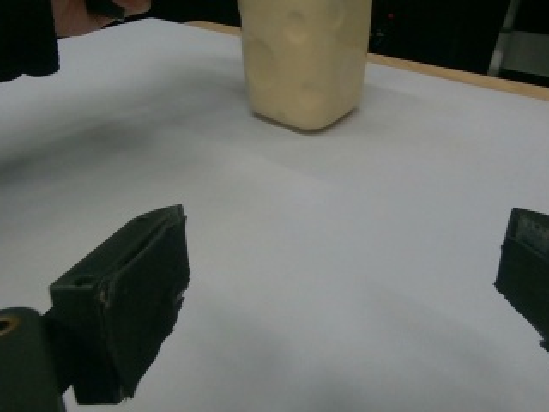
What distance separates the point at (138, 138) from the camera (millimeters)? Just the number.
313
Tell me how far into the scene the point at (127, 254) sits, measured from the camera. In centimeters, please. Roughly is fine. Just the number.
7
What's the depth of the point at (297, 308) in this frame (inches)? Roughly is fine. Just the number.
7
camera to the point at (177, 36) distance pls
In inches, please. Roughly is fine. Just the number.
22
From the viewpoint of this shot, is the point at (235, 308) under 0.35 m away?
yep
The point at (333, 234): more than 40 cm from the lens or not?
nope
